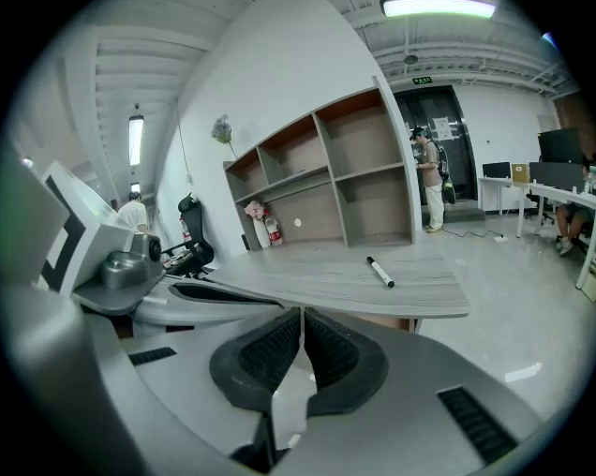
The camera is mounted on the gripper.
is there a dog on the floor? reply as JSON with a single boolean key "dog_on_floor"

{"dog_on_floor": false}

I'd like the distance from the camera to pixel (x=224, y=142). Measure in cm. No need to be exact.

73

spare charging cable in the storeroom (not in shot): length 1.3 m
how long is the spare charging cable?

The spare charging cable is 1.3 m long.

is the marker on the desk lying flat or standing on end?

lying flat

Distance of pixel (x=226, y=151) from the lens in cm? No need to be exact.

92

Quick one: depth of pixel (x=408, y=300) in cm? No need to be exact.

22

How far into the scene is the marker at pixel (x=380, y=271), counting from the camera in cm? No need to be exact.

33

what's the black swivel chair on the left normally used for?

It's normally used for sitting at a desk.

